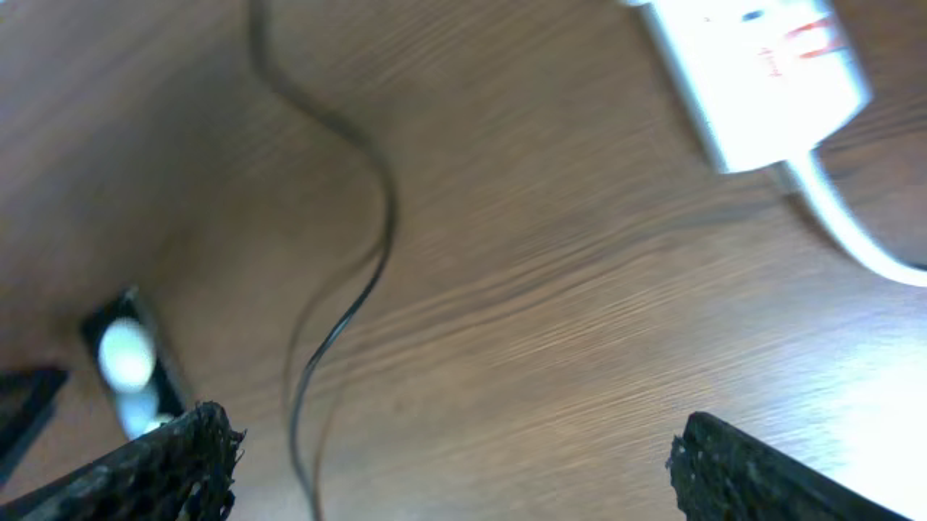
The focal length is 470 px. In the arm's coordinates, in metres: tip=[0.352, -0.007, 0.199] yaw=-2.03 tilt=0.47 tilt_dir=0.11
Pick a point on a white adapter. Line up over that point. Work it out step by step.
White adapter: pixel (758, 52)
Where the gripper would land: (547, 302)
Error right in the picture ~ 0.106 m
Error up in the picture ~ 0.135 m
Picture right, in the arm's axes = (cos(yaw), sin(yaw)) = (cos(-2.03), sin(-2.03)) = (-0.443, -0.896)
Picture up, in the arm's axes = (-sin(yaw), cos(yaw)) = (0.896, -0.443)
Move = error right * picture right + error up * picture up = 0.106 * (-0.443, -0.896) + 0.135 * (0.896, -0.443) = (0.074, -0.155) m
New position = tip + move = (0.352, -0.007) + (0.074, -0.155) = (0.426, -0.162) m
Distance to move = sqrt(0.074**2 + (-0.155)**2) = 0.172 m
Already lined up (within 0.02 m)? 0.172 >= 0.02, so no
